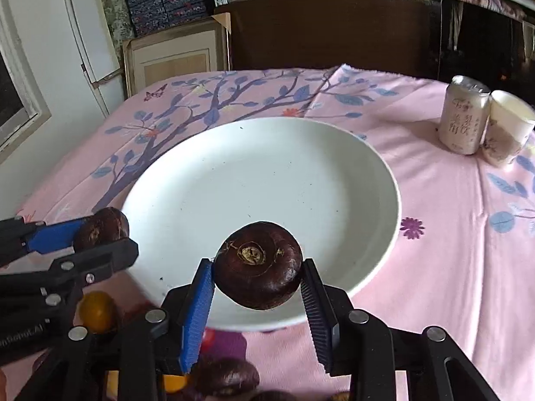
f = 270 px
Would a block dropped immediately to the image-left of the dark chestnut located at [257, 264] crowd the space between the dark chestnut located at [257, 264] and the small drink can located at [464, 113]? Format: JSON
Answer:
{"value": "no"}
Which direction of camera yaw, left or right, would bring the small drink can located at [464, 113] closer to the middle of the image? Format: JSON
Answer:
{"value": "right"}
